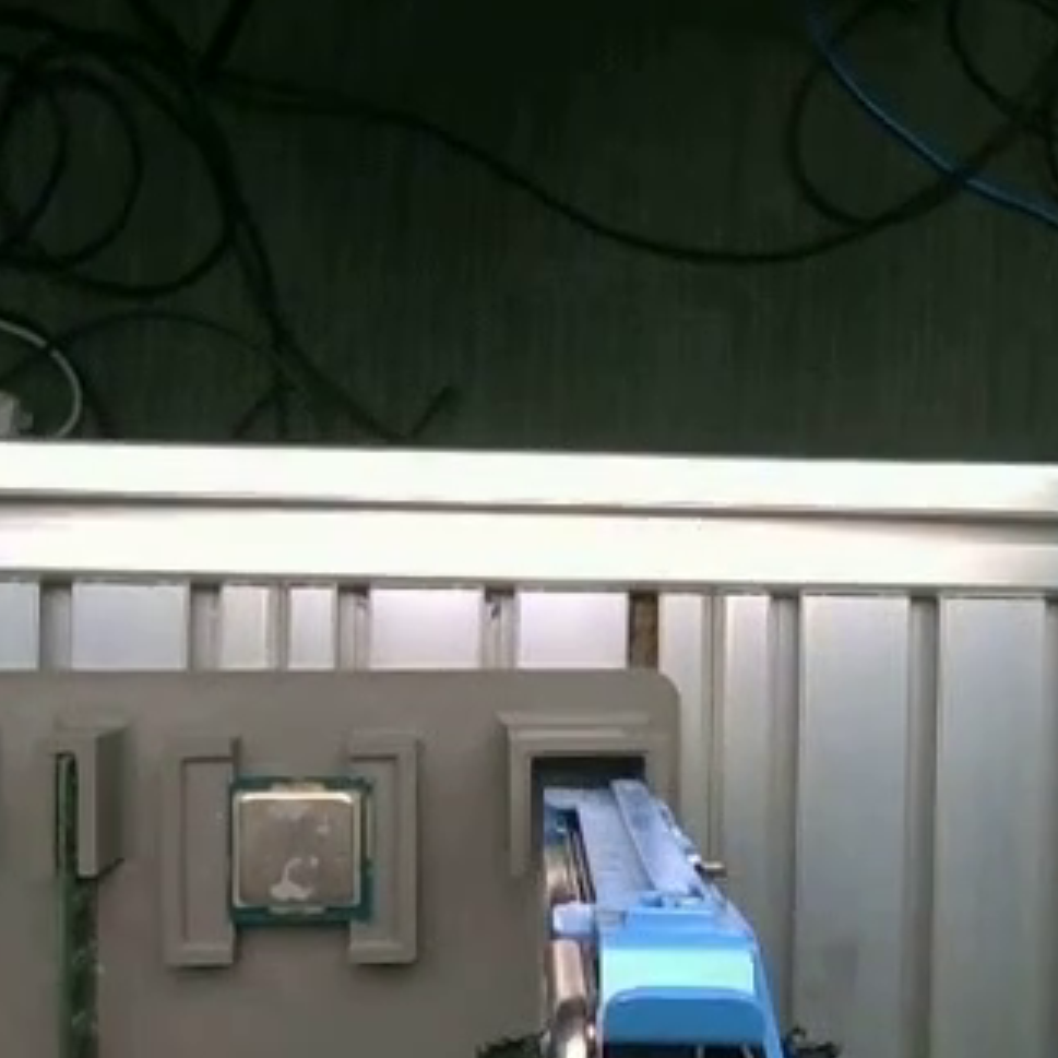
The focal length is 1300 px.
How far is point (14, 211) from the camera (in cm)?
114.8
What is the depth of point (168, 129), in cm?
115.3
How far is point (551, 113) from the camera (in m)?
1.17
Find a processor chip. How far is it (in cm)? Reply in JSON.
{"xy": [302, 833], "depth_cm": 33.1}
